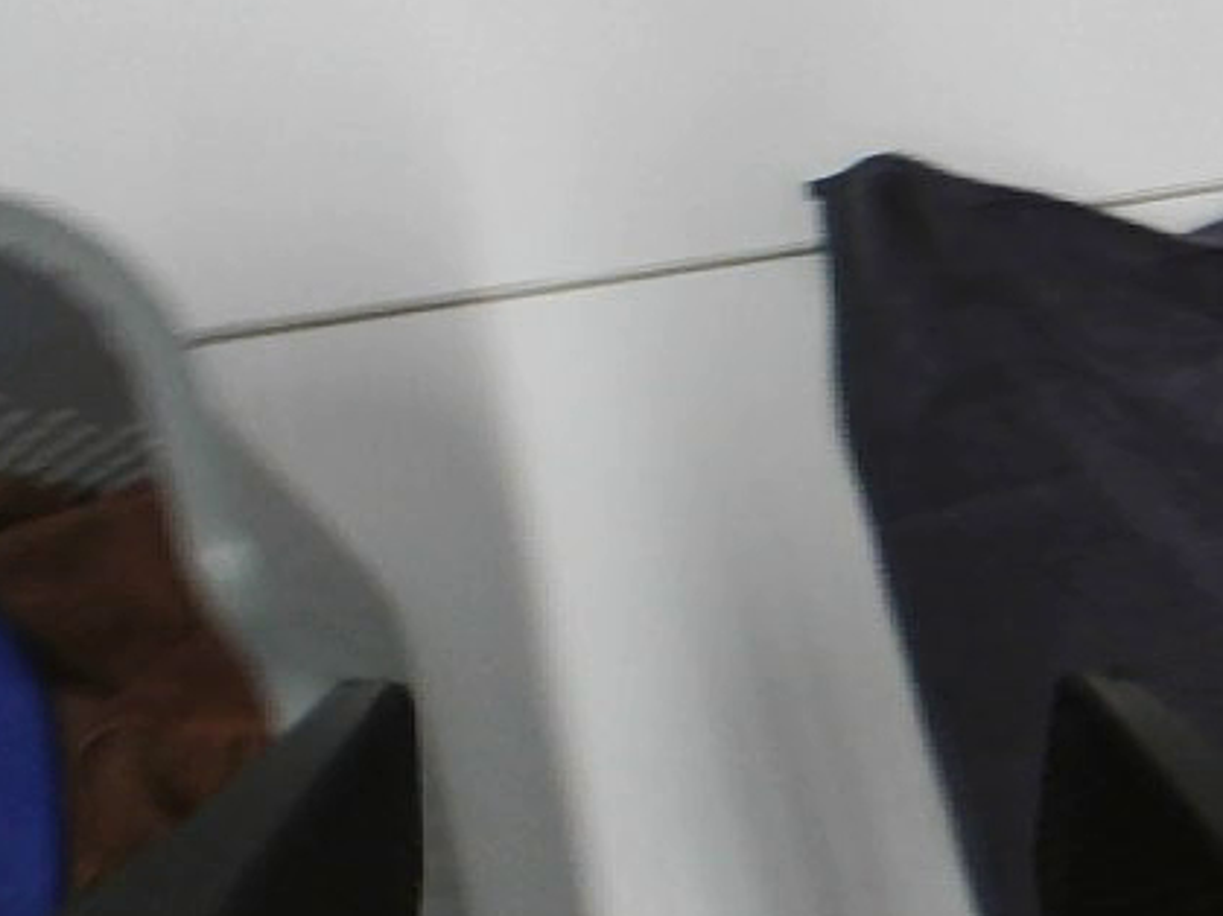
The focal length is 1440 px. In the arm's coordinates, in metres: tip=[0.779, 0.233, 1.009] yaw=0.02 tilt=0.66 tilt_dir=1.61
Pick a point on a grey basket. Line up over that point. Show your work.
Grey basket: pixel (153, 377)
Spot straight below the gripper: (720, 822)
Error right in the picture ≈ -0.083 m
Error up in the picture ≈ 0.060 m
Picture right, in the arm's axes = (cos(yaw), sin(yaw)) = (cos(0.02), sin(0.02)) = (1.000, 0.020)
Picture up, in the arm's axes = (-sin(yaw), cos(yaw)) = (-0.020, 1.000)
Move = error right × picture right + error up × picture up = -0.083 × (1.000, 0.020) + 0.060 × (-0.020, 1.000) = (-0.084, 0.058) m
Goal = tip + move = (0.779, 0.233) + (-0.084, 0.058) = (0.695, 0.291) m
Distance to move = √((-0.084)² + 0.058²) = 0.102 m
Lined up before the move (within 0.02 m)? 0.102 ≥ 0.02, so no
